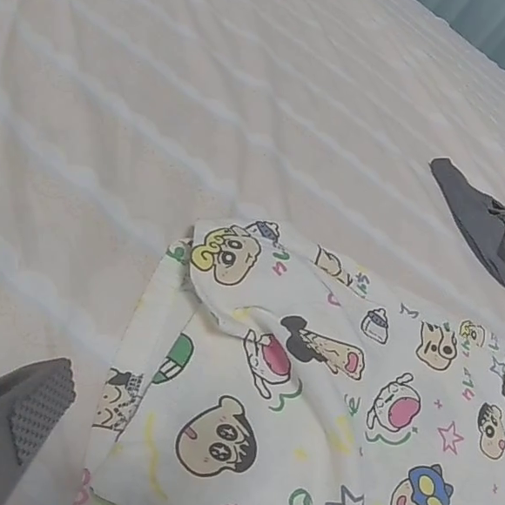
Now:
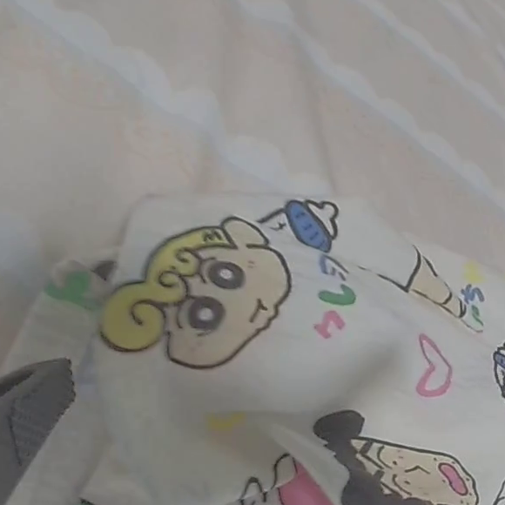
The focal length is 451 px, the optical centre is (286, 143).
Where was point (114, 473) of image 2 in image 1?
[194, 324]
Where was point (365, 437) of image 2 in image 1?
[301, 329]
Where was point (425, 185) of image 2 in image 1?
[344, 235]
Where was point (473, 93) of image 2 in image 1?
[384, 189]
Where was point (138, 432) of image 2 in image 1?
[204, 309]
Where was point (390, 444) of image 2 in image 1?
[314, 338]
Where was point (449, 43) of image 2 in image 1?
[372, 158]
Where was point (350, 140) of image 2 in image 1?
[302, 209]
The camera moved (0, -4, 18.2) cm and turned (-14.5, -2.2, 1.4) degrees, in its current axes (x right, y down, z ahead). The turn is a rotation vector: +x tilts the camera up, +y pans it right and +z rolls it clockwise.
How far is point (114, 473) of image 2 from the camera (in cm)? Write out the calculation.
In image 1: (194, 324)
Lens distortion: too large to triangulate
Depth ~ 9.1 cm
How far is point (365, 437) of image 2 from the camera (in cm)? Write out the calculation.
In image 1: (301, 329)
Lens distortion: too large to triangulate
Depth ~ 11.7 cm
